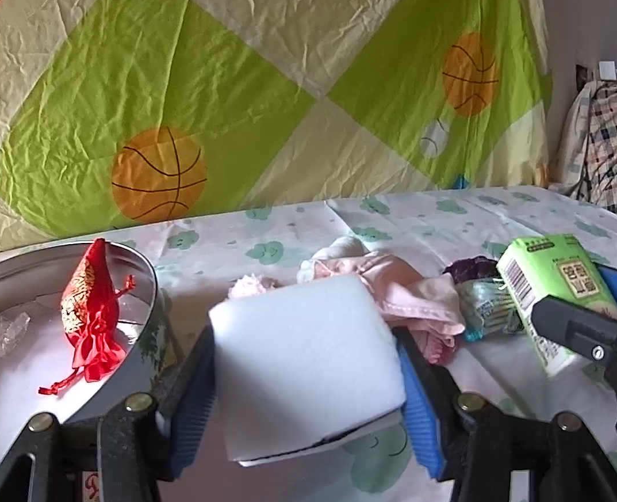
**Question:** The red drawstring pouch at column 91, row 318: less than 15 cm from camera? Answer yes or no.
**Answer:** No

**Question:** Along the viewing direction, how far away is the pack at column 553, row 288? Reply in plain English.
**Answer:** Relative to the camera, the pack at column 553, row 288 sits at a depth of 12.8 cm.

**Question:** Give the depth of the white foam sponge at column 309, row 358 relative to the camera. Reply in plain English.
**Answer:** The camera sees the white foam sponge at column 309, row 358 at a depth of 10.1 cm.

